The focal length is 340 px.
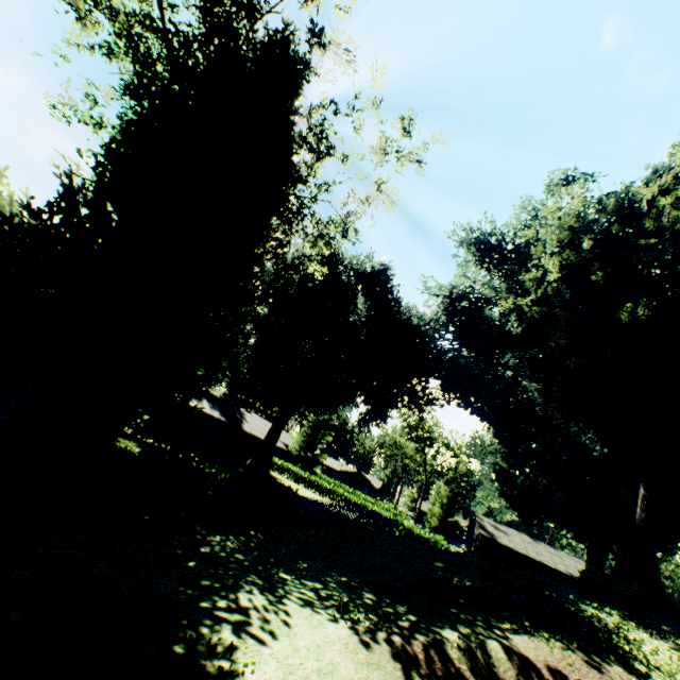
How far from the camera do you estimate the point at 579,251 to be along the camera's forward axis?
21.1 meters

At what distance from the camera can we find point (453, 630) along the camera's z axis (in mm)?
9164

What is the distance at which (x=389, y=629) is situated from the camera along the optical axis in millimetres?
8250

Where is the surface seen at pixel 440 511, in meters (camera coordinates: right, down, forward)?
(19.18, 32.77, 64.94)

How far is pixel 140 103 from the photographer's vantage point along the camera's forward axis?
555 inches

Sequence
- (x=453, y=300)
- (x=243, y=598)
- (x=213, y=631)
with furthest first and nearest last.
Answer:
1. (x=453, y=300)
2. (x=243, y=598)
3. (x=213, y=631)

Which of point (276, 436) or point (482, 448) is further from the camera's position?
point (482, 448)

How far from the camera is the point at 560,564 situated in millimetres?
39625

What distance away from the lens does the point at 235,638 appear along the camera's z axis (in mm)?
5934

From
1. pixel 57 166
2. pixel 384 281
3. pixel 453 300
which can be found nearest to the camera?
pixel 57 166

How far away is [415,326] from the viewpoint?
33.8m

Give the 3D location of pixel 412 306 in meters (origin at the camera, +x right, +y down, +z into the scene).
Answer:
(7.45, -3.43, 34.81)

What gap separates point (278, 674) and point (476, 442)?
4540cm

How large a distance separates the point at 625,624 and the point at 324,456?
59.7 m

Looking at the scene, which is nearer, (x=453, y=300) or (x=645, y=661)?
(x=645, y=661)

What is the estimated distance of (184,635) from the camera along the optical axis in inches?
215

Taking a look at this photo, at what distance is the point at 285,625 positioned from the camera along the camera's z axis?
6953 mm

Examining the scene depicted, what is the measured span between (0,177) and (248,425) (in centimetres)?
3443

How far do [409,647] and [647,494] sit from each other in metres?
18.6

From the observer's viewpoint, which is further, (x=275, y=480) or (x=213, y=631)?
(x=275, y=480)

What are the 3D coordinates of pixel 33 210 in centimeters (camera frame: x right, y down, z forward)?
(-1233, -519, 1367)

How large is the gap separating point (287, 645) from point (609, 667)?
9590 mm

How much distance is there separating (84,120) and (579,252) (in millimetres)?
26280
